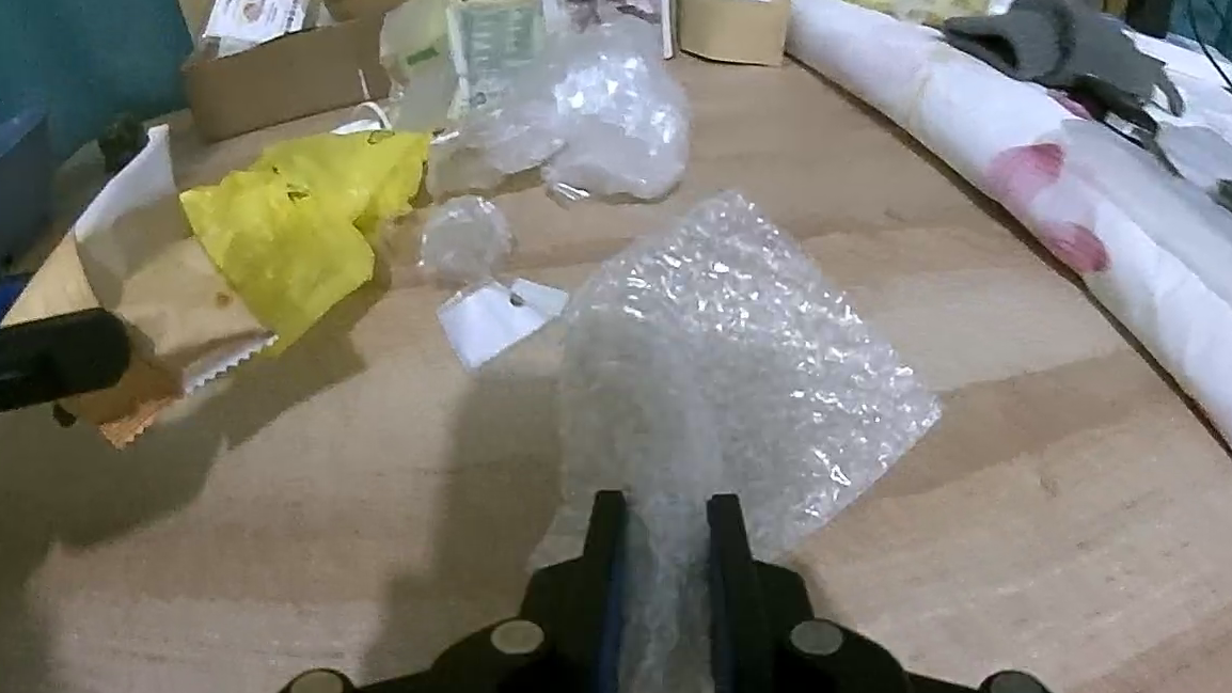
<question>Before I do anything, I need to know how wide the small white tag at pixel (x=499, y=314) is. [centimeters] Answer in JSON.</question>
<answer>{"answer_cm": 2.4}</answer>
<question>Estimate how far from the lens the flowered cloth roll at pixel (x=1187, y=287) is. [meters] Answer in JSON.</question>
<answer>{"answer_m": 0.196}</answer>
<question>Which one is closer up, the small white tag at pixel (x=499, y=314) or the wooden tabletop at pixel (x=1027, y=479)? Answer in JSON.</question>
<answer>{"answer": "wooden tabletop"}</answer>
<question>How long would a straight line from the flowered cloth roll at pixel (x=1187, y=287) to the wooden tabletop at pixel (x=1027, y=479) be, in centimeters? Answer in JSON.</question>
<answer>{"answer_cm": 11.2}</answer>
